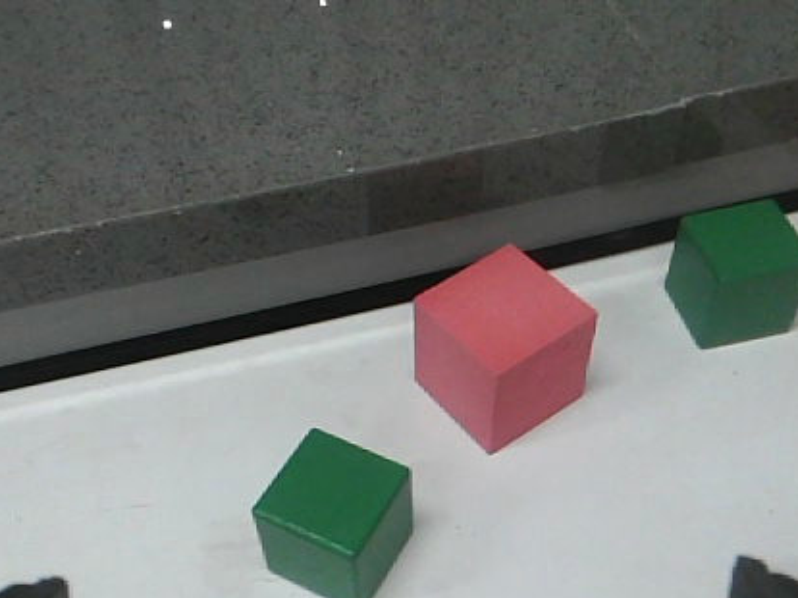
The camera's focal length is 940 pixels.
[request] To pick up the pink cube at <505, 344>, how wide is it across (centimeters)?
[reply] 8.6 centimeters
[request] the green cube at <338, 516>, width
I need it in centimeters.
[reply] 6.5 centimeters
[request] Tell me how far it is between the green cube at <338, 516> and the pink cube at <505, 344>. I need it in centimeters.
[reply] 10.9 centimeters
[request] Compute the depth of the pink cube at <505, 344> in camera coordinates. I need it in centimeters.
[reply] 41.8 centimeters
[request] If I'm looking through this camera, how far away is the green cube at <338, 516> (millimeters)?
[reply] 379 millimeters
